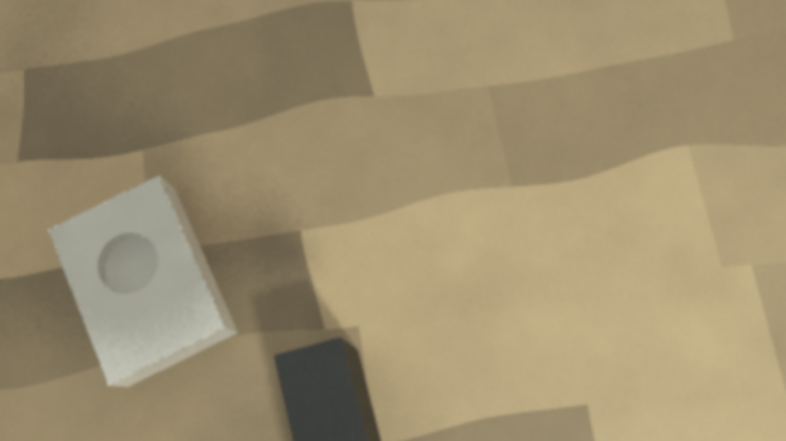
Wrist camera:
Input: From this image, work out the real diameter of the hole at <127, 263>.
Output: 3.0 cm
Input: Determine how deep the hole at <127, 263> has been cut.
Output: 0.8 cm
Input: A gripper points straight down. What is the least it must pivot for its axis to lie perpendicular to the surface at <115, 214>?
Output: 0°
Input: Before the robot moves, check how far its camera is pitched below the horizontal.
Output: 73°
